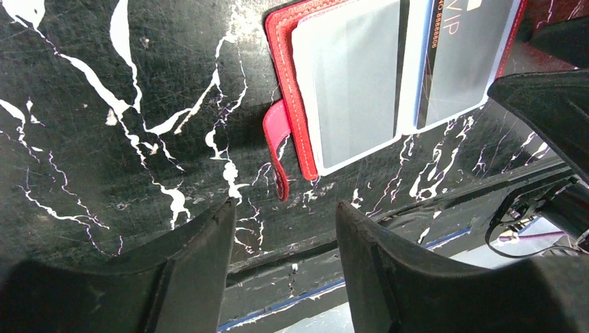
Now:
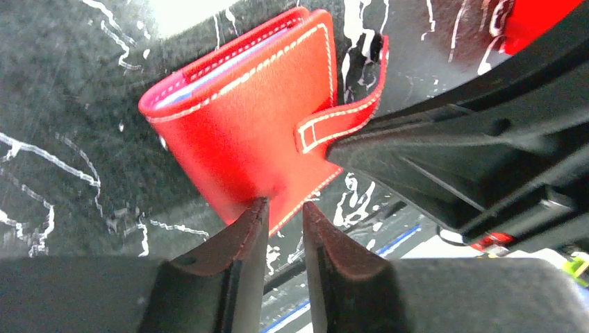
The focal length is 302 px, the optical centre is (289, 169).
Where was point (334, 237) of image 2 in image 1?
on the gripper
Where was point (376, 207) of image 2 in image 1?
[445, 190]
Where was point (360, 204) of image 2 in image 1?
[435, 180]
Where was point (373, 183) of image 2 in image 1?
[452, 161]
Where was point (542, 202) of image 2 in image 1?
out of view
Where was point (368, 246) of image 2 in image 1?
[423, 234]
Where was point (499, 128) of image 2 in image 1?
moved
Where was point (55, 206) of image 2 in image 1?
[248, 86]
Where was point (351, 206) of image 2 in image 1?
[428, 179]
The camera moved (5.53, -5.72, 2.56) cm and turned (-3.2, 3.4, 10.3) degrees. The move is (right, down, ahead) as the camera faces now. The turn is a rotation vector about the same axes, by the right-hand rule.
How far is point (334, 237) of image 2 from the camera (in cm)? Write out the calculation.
Match in image 1: it moves with the camera, so can't triangulate
Estimated depth ≈ 9.5 cm
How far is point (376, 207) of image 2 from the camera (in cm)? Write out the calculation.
Match in image 1: (445, 190)
Lens distortion: small
Without the rotation = (445, 190) rotated by (3.2, -3.4, -10.3) degrees = (423, 147)
Shift in y = 147 - 207 = -60 px
Pixels from centre = 147 - 169 = -22 px
Depth = (focal length × move down - pixels from centre × move ahead) / shift = (302 × (-5.72) - (-22) × 2.56) / (-60) = (-1727.44 - (-56.32)) / (-60) = -1671.12 / (-60) = 27.9 cm
